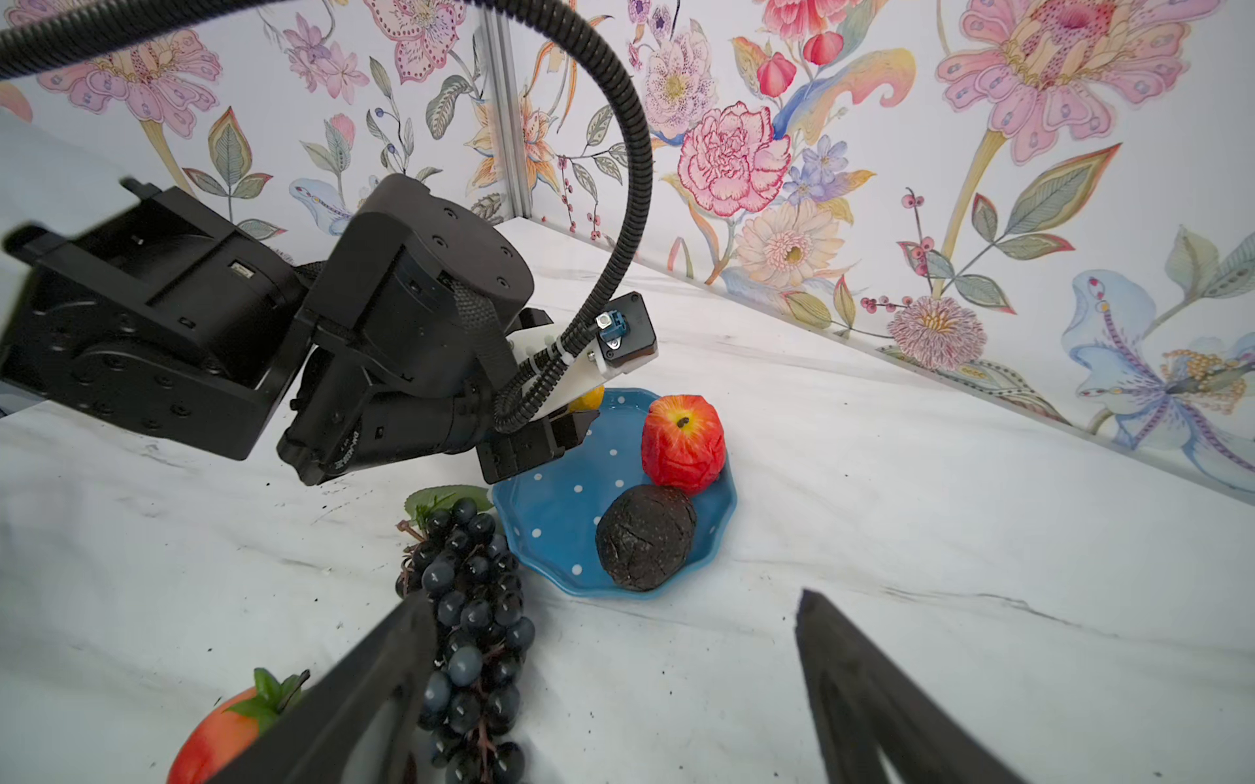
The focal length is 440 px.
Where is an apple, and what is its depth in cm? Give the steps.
Position in the image: (681, 442)
Edges: (641, 445), (725, 445)
Size in the image = 725 - 641 = 84 px
True size: about 6.4 cm
Depth = focal length * true size / size in the image = 440 * 6.4 / 84 = 33.5 cm
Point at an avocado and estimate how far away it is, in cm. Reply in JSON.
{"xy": [645, 537], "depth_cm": 27.8}
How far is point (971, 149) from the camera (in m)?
0.409
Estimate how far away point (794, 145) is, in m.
0.510
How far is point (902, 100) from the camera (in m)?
0.430
